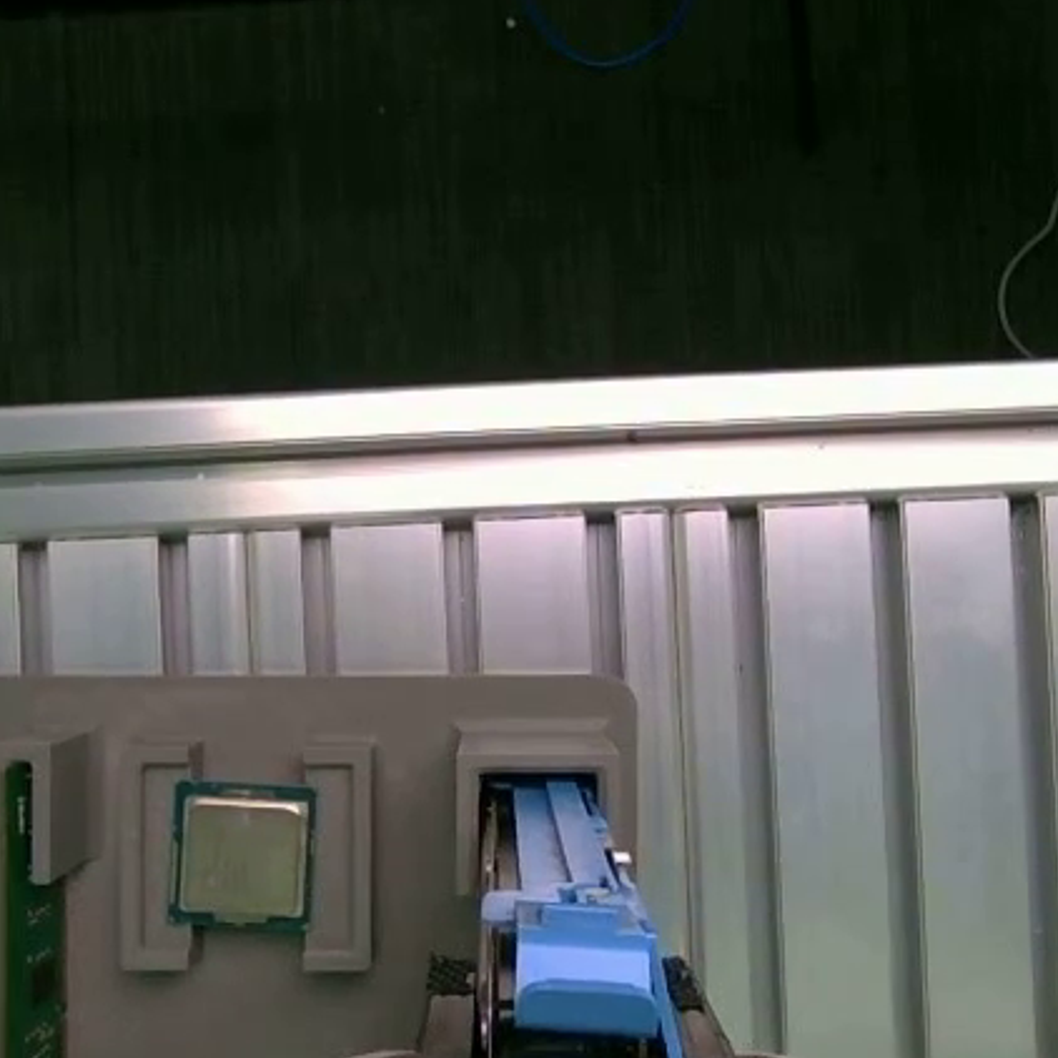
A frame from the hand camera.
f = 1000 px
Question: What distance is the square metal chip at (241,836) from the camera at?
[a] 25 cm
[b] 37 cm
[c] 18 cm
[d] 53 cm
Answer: [a]

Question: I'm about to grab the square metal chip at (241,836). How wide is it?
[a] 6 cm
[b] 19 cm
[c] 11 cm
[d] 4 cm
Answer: [d]

